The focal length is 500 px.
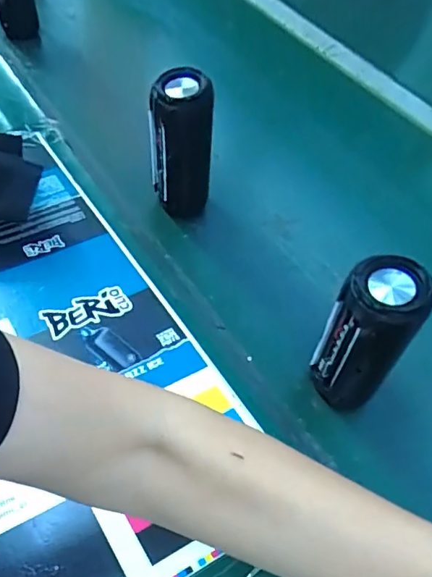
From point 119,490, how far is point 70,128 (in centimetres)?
54.2

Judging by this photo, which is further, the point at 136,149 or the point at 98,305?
the point at 136,149

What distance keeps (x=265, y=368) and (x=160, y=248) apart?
0.616 feet

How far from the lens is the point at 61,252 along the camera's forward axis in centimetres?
53.5

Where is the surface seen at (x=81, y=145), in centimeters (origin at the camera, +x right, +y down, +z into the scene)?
(-17.1, -17.5, 65.6)

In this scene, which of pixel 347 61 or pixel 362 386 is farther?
pixel 347 61

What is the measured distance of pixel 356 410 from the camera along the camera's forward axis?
0.460 metres

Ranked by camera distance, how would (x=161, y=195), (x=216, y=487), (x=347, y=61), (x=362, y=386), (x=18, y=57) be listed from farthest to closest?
(x=347, y=61) → (x=18, y=57) → (x=161, y=195) → (x=362, y=386) → (x=216, y=487)

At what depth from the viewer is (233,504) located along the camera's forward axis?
25.3 centimetres

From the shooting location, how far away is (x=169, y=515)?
268 millimetres

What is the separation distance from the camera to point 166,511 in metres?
0.267

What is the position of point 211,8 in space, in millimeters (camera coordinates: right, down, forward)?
(-12, -481, 972)

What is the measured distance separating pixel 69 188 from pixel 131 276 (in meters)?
0.156

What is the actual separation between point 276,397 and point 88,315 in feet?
0.650

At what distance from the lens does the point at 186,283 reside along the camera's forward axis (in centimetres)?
53.6

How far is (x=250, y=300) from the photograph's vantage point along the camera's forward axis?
0.535 metres

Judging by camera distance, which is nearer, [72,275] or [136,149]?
[72,275]

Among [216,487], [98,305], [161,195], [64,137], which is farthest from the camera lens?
[64,137]

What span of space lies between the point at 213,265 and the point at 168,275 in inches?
2.10

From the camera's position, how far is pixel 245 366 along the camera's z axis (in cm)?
47.7

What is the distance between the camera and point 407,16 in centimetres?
134.2

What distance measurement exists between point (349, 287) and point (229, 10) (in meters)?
0.738

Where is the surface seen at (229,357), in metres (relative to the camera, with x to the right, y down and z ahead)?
(0.012, 0.068, 0.479)
